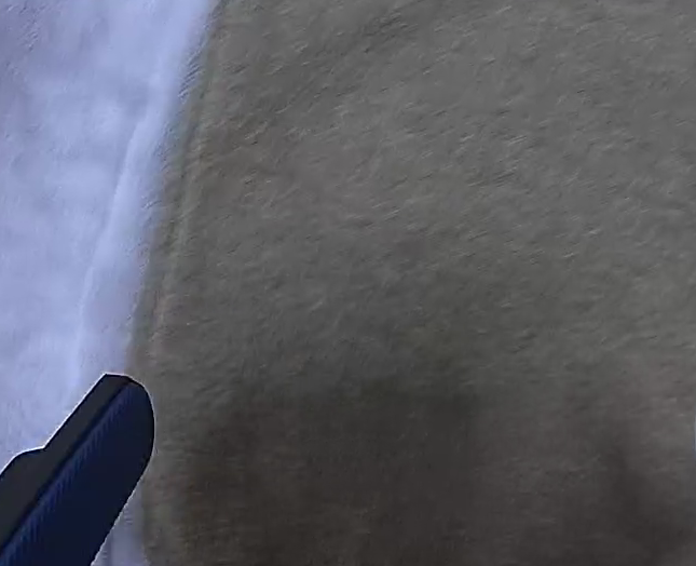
the spot at (292, 419) distance from lens: 18.9 cm.
the spot at (104, 298) camera depth: 19.4 cm.
the spot at (77, 190) z distance from camera: 19.6 cm.
the spot at (444, 463) range from camera: 18.5 cm.
the spot at (530, 429) camera depth: 18.1 cm.
the spot at (642, 266) depth from viewpoint: 17.7 cm.
